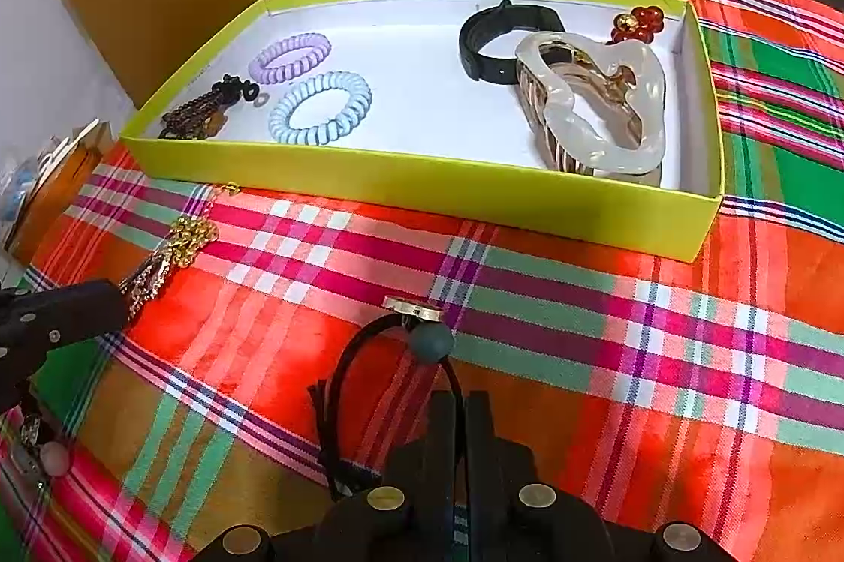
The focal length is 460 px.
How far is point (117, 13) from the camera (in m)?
0.672
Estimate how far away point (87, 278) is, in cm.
18.9
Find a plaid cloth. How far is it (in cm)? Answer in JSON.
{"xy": [822, 390], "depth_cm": 11.5}
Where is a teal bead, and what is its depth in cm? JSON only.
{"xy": [429, 340], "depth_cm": 13.4}
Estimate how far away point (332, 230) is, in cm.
17.5
